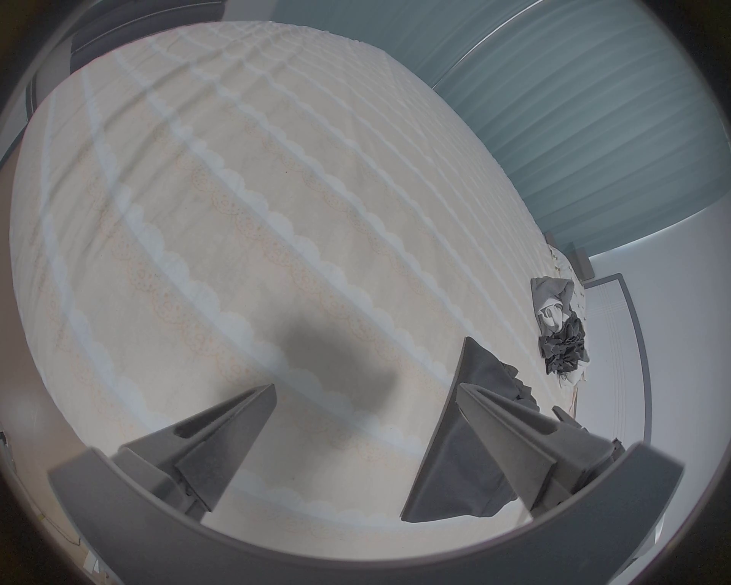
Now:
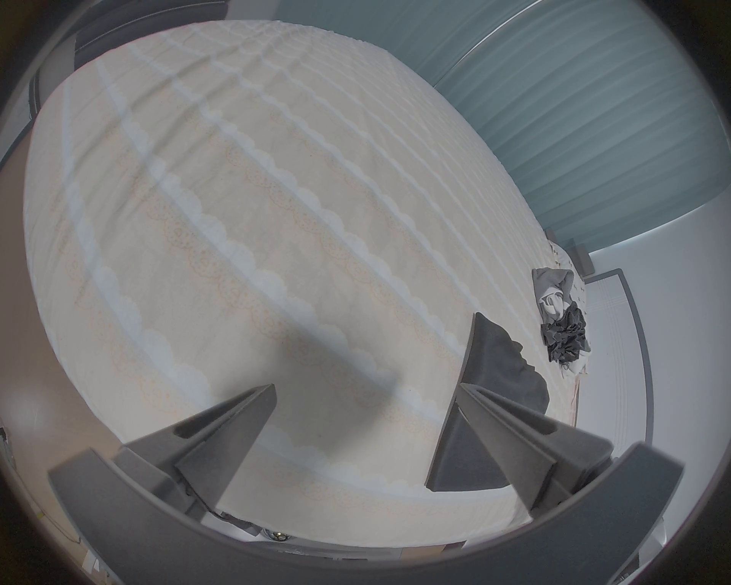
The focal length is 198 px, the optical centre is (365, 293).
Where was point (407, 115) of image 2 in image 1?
[401, 118]
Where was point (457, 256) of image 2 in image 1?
[449, 276]
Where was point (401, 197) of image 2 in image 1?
[389, 214]
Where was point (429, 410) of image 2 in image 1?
[412, 445]
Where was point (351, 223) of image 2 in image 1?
[328, 250]
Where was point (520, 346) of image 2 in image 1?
[514, 370]
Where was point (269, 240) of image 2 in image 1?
[234, 278]
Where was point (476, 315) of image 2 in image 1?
[467, 340]
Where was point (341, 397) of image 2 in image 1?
[314, 441]
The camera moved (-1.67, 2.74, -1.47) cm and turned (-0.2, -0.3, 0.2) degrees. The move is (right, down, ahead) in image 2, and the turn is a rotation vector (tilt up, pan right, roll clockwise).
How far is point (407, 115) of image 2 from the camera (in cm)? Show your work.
Same point in image 1: (401, 118)
Lens distortion: too large to triangulate
Estimated depth ≈ 33.2 cm
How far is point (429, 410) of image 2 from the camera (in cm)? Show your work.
Same point in image 1: (412, 445)
Lens distortion: too large to triangulate
Estimated depth ≈ 16.2 cm
